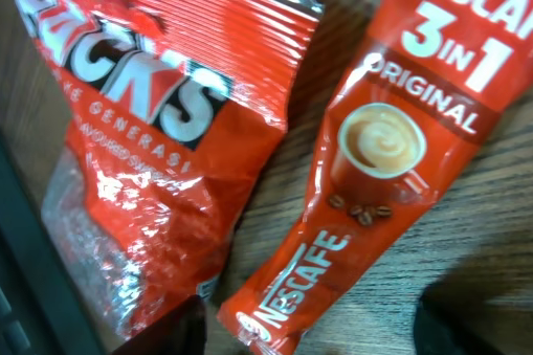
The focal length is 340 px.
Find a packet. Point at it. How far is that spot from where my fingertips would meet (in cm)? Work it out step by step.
Where the fingertips would meet: at (309, 312), depth ~ 9.5 cm
Packet: at (453, 56), depth ~ 5.9 cm
Ahead = object depth - fingertip depth = 5.9 - 9.5 = -3.6 cm
Right of the fingertips ~ 2.5 cm
Down from the fingertips ~ -5.8 cm
Distance = sqrt(ahead**2 + right**2 + down**2) = sqrt((-3.6)**2 + 2.5**2 + (-5.8)**2) = 7.3 cm
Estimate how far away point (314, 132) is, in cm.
9.7
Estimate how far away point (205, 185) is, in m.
0.089
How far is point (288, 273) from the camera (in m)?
0.096
